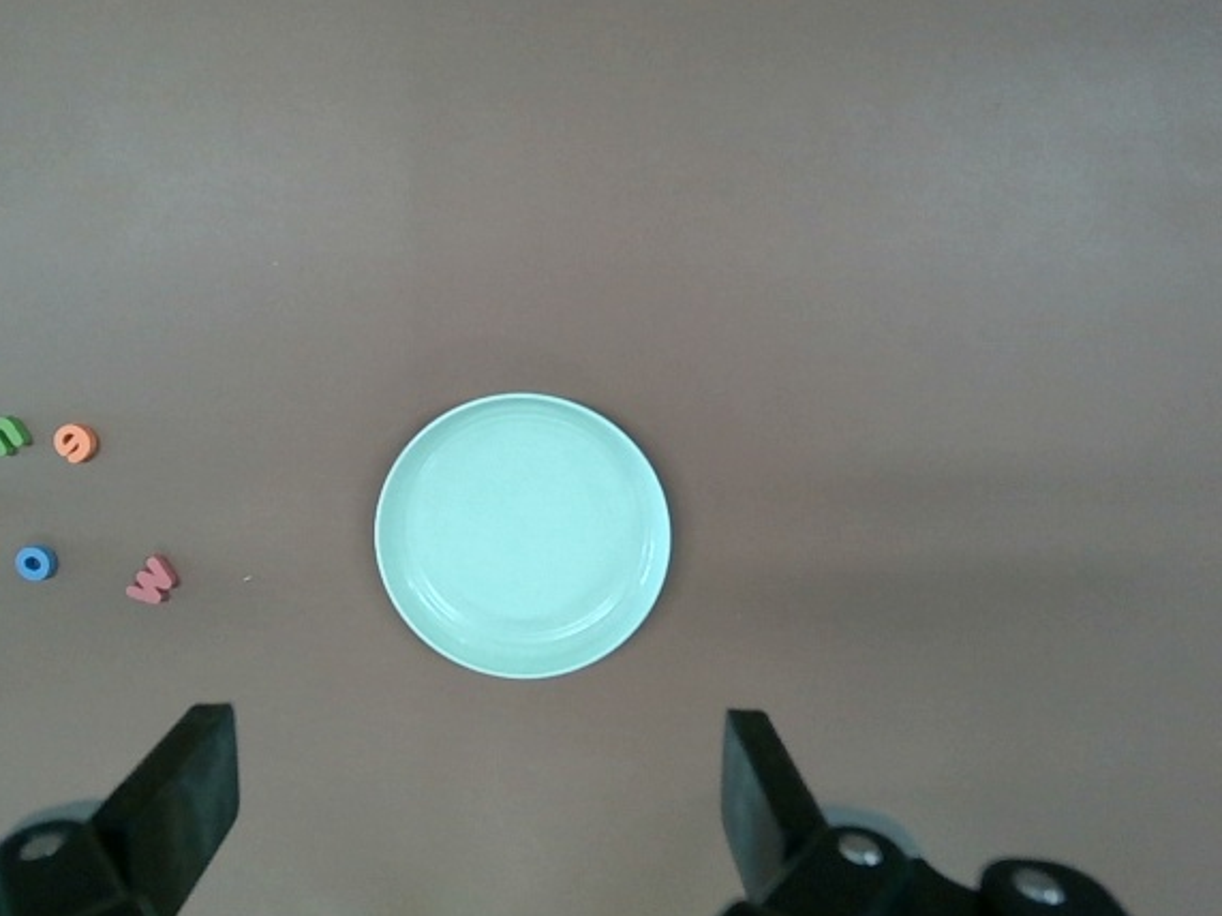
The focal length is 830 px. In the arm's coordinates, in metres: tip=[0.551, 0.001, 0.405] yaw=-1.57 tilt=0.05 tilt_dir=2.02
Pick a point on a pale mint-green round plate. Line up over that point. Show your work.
Pale mint-green round plate: pixel (521, 514)
Where the gripper would land: (547, 434)
Offset right in the image: about -0.019 m
Offset up in the image: about -0.056 m
Image right, in the arm's axes = (cos(yaw), sin(yaw)) = (cos(-1.57), sin(-1.57)) = (0.001, -1.000)
Image up, in the arm's axes = (-sin(yaw), cos(yaw)) = (1.000, 0.001)
Move = offset right * image right + offset up * image up = -0.019 * (0.001, -1.000) + (-0.056) * (1.000, 0.001) = (-0.056, 0.019) m
Goal = tip + move = (0.551, 0.001) + (-0.056, 0.019) = (0.495, 0.020) m
Length of the move = sqrt((-0.056)^2 + 0.019^2) = 0.059 m
Already lined up (within 0.02 m)? 0.059 >= 0.02, so no
